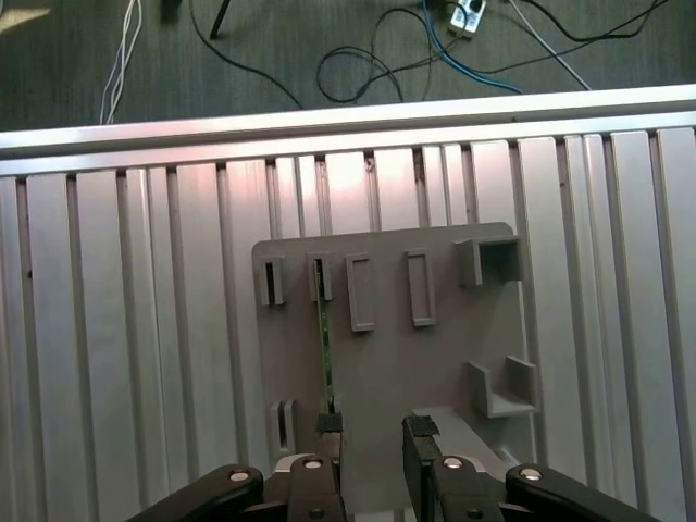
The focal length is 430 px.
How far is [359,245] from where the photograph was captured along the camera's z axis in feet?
1.103

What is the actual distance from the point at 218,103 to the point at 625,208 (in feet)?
3.564

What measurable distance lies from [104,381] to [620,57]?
149.8 cm

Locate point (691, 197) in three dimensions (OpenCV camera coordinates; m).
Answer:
(0.287, -0.058, 0.354)

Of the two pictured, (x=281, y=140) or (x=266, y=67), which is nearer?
(x=281, y=140)

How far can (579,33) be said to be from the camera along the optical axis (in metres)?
1.223

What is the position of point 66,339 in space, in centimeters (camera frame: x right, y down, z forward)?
(-22.0, 5.7, 33.6)

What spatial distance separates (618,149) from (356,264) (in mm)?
239

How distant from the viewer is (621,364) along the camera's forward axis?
13.69 inches

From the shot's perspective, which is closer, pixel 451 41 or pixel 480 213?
pixel 480 213

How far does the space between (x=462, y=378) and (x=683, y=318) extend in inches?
7.55

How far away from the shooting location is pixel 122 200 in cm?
34.5

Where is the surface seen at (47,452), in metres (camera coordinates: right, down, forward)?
(-0.233, 0.145, 0.332)

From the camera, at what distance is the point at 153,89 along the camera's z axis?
3.861 feet

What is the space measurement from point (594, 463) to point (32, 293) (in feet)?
1.553

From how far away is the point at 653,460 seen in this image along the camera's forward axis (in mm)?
345

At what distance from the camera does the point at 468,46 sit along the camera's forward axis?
120.5cm

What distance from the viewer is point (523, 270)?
30.4cm

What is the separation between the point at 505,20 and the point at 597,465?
124.7cm

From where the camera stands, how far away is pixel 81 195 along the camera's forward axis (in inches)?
13.41

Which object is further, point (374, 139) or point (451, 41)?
point (451, 41)
